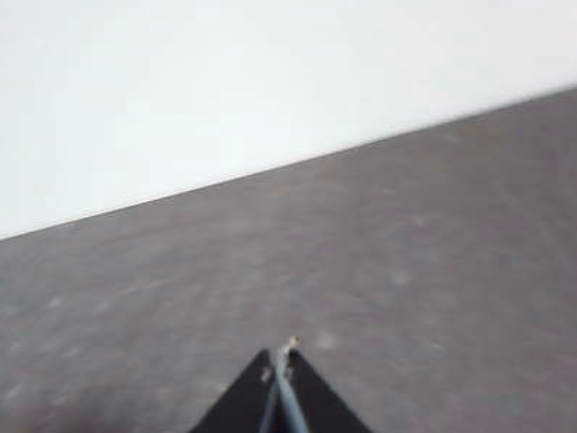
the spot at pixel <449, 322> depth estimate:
0.489 m
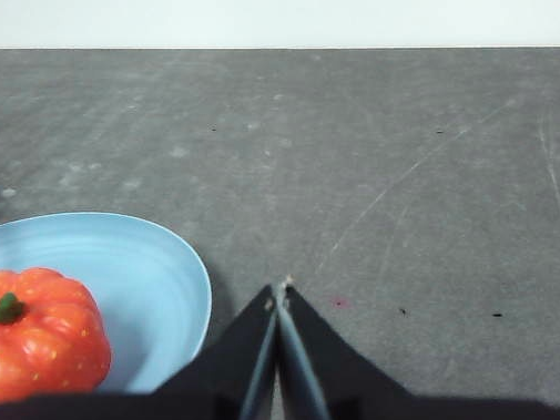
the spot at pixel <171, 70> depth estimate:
0.670 m
